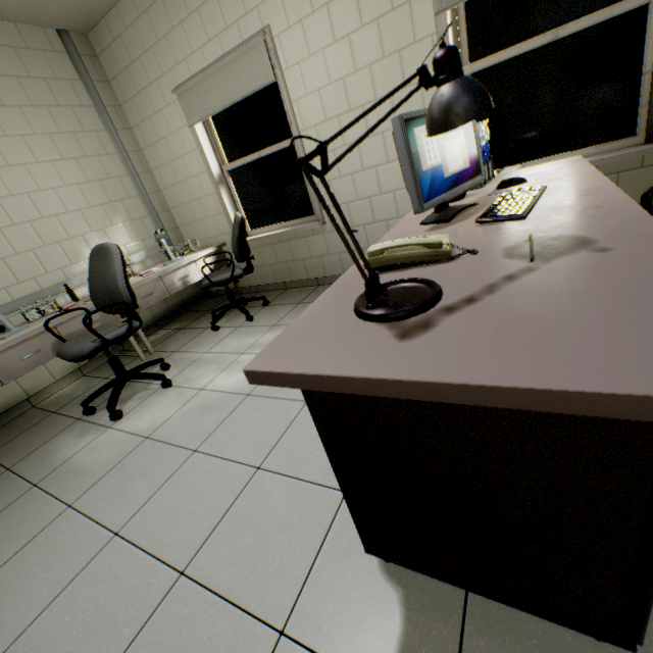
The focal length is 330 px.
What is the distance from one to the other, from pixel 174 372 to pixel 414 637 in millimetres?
2653

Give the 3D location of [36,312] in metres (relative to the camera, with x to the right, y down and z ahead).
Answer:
(-2.90, -0.14, 3.26)

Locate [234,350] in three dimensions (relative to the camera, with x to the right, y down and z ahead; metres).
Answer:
(-0.86, 0.22, 3.03)

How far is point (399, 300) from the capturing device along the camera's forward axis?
2.57 ft

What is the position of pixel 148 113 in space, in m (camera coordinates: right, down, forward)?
(-2.12, -2.54, 3.89)

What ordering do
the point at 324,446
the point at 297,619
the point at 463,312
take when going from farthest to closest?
the point at 297,619 → the point at 324,446 → the point at 463,312

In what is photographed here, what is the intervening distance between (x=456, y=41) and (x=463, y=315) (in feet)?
9.36

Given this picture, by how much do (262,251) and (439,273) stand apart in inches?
141

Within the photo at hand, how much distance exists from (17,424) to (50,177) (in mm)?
2482

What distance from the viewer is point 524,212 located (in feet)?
3.61

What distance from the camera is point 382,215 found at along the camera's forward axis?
10.7 ft

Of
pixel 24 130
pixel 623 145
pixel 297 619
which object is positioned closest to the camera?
pixel 297 619

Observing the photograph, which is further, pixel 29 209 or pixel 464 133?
pixel 29 209

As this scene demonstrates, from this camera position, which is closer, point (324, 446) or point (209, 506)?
point (324, 446)

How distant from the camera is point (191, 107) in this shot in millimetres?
3551

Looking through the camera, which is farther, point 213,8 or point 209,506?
point 213,8

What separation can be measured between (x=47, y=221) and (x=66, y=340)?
5.16 ft

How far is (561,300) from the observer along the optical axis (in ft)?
1.96

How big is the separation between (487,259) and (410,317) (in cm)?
34

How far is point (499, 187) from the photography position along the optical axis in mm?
1603

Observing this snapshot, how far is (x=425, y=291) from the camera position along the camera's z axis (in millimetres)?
785

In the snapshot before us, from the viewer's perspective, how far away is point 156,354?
139 inches

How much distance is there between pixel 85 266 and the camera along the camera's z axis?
11.9 ft
